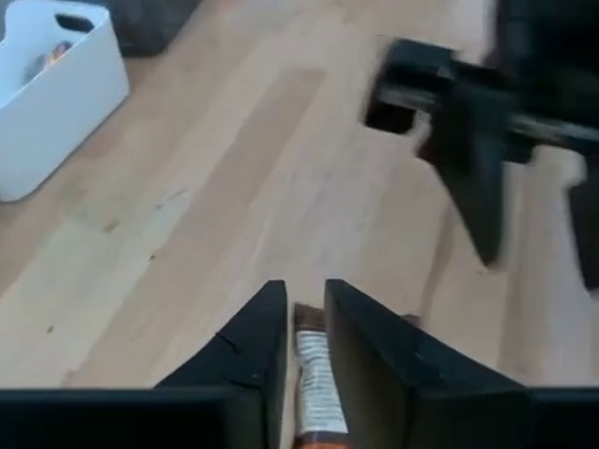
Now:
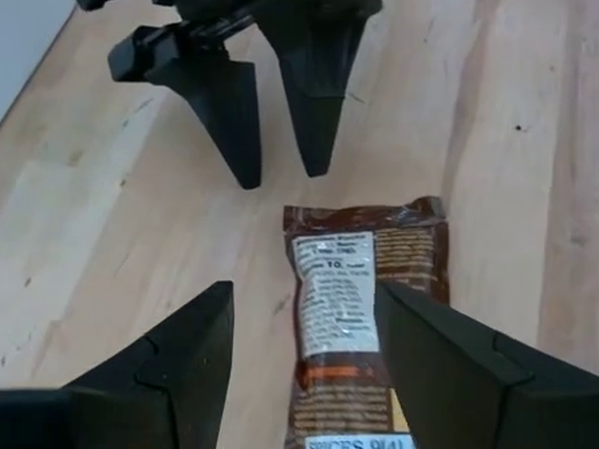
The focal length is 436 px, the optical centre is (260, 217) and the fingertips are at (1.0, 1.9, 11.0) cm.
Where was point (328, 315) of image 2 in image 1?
[327, 400]
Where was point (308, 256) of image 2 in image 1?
[311, 348]
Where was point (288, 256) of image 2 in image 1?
[293, 346]
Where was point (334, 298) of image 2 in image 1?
[330, 386]
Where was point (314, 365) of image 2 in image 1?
[309, 441]
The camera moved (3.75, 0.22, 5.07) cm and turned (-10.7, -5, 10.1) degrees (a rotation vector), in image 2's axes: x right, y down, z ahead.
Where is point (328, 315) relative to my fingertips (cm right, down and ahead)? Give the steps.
Same point in image 1: (327, 400)
Lens distortion: small
Without the rotation = (327, 400) rotated by (10.7, 5, -10.1) degrees = (385, 296)
Parallax in x = 385 - 328 = 57 px
Pixels from centre = 385 - 260 = 125 px
Depth = (focal length * move right - pixels from centre * move ahead) / parallax = (436 * 3.75 - 125 * 5.07) / 57 = (1635 - 633.75) / 57 = 1001.25 / 57 = 17.6 cm
Right of the camera = (x - centre x) * depth / focal length = (328 - 260) * 17.6 / 436 = 2.7 cm
Down from the camera = (y - centre y) * depth / focal length = (315 - 217) * 17.6 / 436 = 4.0 cm
From the fingertips = (right, down, depth) - fingertips = (2.7, 4.0, 17.6) - (1.0, 1.9, 11.0) = (1.7, 2.1, 6.6) cm
Between the fingers? no
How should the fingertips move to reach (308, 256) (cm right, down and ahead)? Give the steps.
Same point in image 1: (311, 348)
Lens distortion: small
Without the rotation = (311, 348) rotated by (10.7, 5, -10.1) degrees = (362, 251)
Parallax in x = 362 - 308 = 54 px
Pixels from centre = 362 - 260 = 102 px
Depth = (focal length * move right - pixels from centre * move ahead) / parallax = (436 * 3.75 - 102 * 5.07) / 54 = (1635 - 517.14) / 54 = 1117.86 / 54 = 20.7 cm
Right of the camera = (x - centre x) * depth / focal length = (308 - 260) * 20.7 / 436 = 2.3 cm
Down from the camera = (y - centre y) * depth / focal length = (256 - 217) * 20.7 / 436 = 1.9 cm
From the fingertips = (right, down, depth) - fingertips = (2.3, 1.9, 20.7) - (1.0, 1.9, 11.0) = (1.3, 0.0, 9.7) cm
Between the fingers? no
